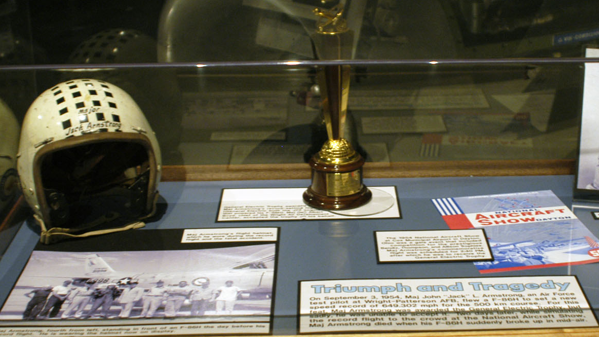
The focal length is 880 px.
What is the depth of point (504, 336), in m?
1.23
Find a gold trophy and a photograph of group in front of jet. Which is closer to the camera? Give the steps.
Gold trophy: pixel (334, 110), depth ≈ 155.2 cm
Photograph of group in front of jet: pixel (143, 287), depth ≈ 131.6 cm
Depths: 131.6 < 155.2
Closer to the camera: photograph of group in front of jet
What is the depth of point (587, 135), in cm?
160.4
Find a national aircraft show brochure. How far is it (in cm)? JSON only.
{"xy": [524, 231], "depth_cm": 148.2}
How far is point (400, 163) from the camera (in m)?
1.73
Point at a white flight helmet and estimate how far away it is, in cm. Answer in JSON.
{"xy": [87, 160], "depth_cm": 157.5}
